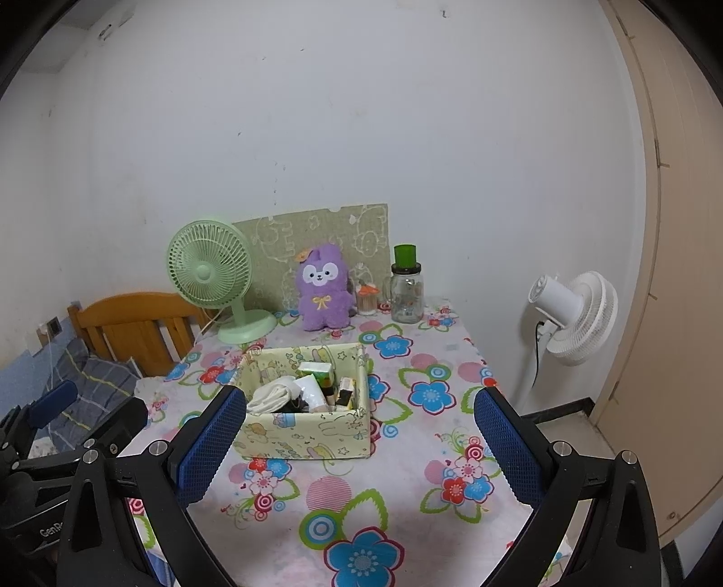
The camera depth at the point at [550, 165] is 62.6 centimeters.
The distance between the lens and the point at [551, 267] is 76.1 centimeters.
Along the camera's viewing axis, the point at [561, 190] is 65.5 centimeters out.
Measured in 3D, the distance from the point at [303, 451] to the point at [561, 190] is 97.4 centimeters.
Measured point to point, the point at [463, 108] and the point at [550, 165] are 32.5 centimeters apart.
The z-distance from the camera to the point at [564, 176] is 63.5 centimeters.
The point at [248, 97] lies at roughly 56.6 centimeters from the camera.
The camera depth at the point at [463, 108] is 58.1 centimeters.
